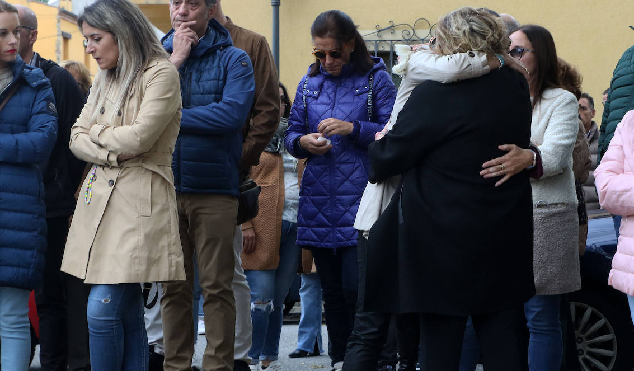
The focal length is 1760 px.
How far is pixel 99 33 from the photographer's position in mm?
8370

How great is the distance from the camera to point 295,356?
47.3 feet

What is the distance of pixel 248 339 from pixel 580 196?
241 cm

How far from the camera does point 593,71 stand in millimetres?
22454

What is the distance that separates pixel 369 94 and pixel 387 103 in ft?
0.40

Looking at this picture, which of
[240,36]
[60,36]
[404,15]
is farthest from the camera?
[60,36]

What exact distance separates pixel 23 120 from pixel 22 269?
868mm

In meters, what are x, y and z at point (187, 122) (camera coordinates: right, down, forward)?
(-0.67, -0.32, 9.13)

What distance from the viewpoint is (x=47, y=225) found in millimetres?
10012

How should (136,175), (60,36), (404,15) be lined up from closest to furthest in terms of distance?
1. (136,175)
2. (404,15)
3. (60,36)

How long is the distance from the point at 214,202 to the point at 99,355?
5.25 feet

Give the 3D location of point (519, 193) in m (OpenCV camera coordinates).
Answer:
(0.81, 0.03, 7.09)

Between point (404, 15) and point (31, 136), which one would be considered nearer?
point (31, 136)

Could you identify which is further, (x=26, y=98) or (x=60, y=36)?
(x=60, y=36)

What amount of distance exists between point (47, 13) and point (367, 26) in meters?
49.4

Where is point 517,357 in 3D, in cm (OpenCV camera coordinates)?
(80, 69, 707)

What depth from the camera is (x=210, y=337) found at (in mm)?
9305

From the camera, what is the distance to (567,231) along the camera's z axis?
29.2 feet

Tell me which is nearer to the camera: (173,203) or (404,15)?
(173,203)

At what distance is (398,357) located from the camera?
35.8 feet

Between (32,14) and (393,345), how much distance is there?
3.20 m

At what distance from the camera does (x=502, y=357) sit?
705cm

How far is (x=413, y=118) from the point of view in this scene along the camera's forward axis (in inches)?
271
